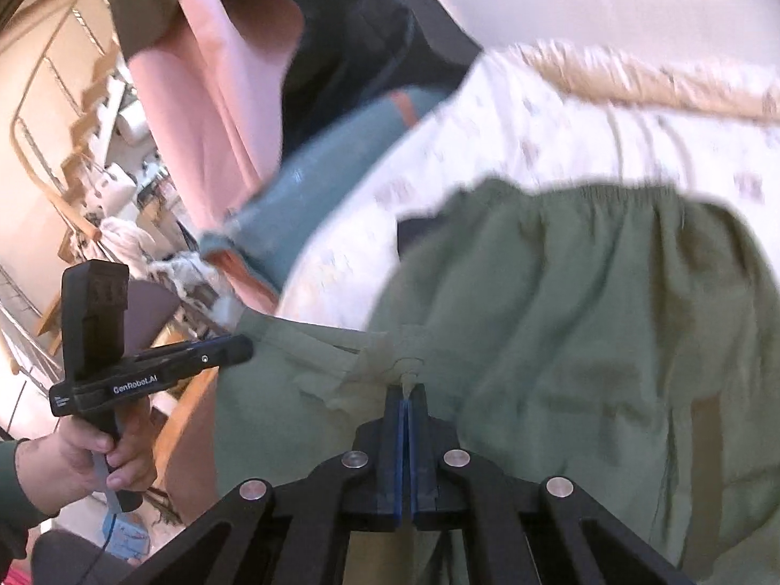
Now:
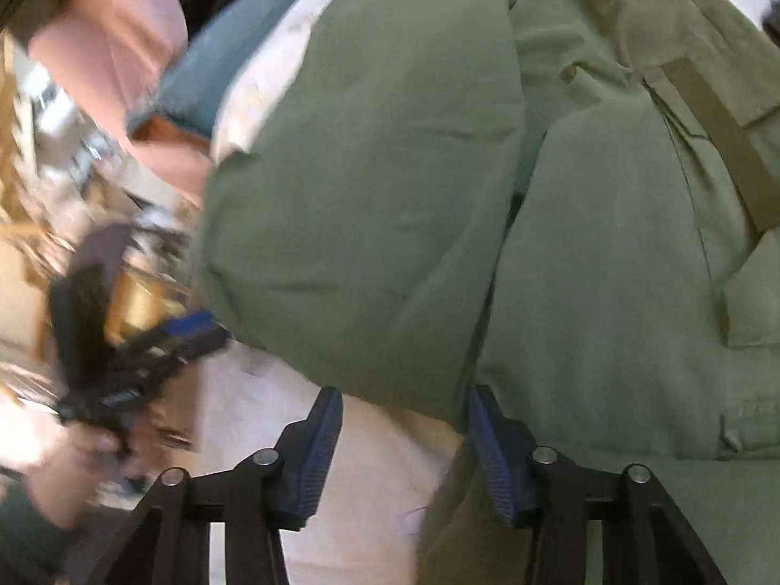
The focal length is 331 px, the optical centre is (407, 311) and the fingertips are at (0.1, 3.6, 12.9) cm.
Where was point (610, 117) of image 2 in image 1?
[619, 480]
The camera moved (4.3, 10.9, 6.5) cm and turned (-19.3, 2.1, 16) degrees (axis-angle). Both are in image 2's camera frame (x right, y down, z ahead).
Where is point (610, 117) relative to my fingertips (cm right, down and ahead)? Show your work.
Same point in image 1: (619, 480)
Lens distortion: too large to triangulate
Depth ≈ 13.8 cm
Right of the camera ≈ 11.6 cm
Down from the camera ≈ -11.1 cm
Offset = (right, down, depth) − fingertips = (11.6, -11.1, 13.8) − (0.1, 3.6, 12.9) = (11.5, -14.7, 0.9) cm
Between the fingers? no
